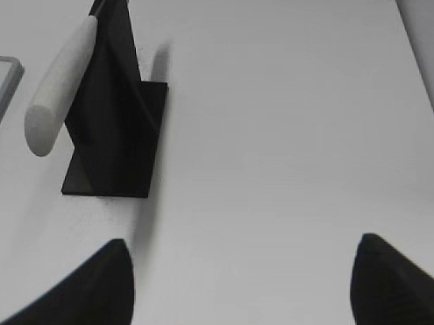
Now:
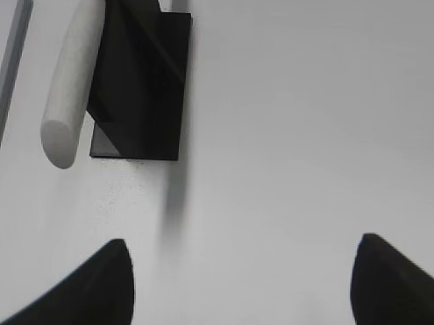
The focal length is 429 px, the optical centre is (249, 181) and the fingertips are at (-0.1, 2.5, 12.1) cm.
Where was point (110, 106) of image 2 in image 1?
[92, 129]
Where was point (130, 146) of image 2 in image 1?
[102, 180]
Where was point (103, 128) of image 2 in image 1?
[81, 154]
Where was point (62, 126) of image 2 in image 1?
[46, 111]
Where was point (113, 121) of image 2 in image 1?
[92, 145]
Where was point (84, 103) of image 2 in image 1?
[68, 102]
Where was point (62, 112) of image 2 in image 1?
[48, 100]
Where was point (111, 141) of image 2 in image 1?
[86, 172]
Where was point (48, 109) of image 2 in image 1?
[36, 96]
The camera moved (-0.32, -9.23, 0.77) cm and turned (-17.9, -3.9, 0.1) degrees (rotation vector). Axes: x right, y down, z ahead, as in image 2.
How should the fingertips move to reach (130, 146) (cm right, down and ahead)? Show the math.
Match in image 1: (102, 180)
Lens distortion: small
Without the rotation = (102, 180) rotated by (17.9, 3.9, -0.1) degrees = (127, 43)
Shift in y = 43 - 146 = -103 px
Pixels from centre = 43 - 181 = -138 px
Depth = (focal length * move down - pixels from centre * move ahead) / shift = (429 * (-9.23) - (-138) * 0.77) / (-103) = (-3959.67 - (-106.26)) / (-103) = -3853.41 / (-103) = 37.4 cm
Right of the camera = (x - centre x) * depth / focal length = (130 - 249) * 37.4 / 429 = -10.4 cm
Down from the camera = (y - centre y) * depth / focal length = (146 - 181) * 37.4 / 429 = -3.1 cm
Offset = (right, down, depth) - fingertips = (-10.4, -3.1, 37.4) - (-0.1, 2.5, 12.1) = (-10.3, -5.6, 25.3) cm
If I closed now, would that point be between the fingertips? no
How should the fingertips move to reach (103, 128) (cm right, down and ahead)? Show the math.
Match in image 1: (81, 154)
Lens distortion: small
Without the rotation = (81, 154) rotated by (17.9, 3.9, -0.1) degrees = (103, 15)
Shift in y = 15 - 128 = -113 px
Pixels from centre = 15 - 181 = -166 px
Depth = (focal length * move down - pixels from centre * move ahead) / shift = (429 * (-9.23) - (-166) * 0.77) / (-113) = (-3959.67 - (-127.82)) / (-113) = -3831.85 / (-113) = 33.9 cm
Right of the camera = (x - centre x) * depth / focal length = (103 - 249) * 33.9 / 429 = -11.5 cm
Down from the camera = (y - centre y) * depth / focal length = (128 - 181) * 33.9 / 429 = -4.2 cm
Offset = (right, down, depth) - fingertips = (-11.5, -4.2, 33.9) - (-0.1, 2.5, 12.1) = (-11.4, -6.7, 21.8) cm
If I closed now, would that point be between the fingertips? no
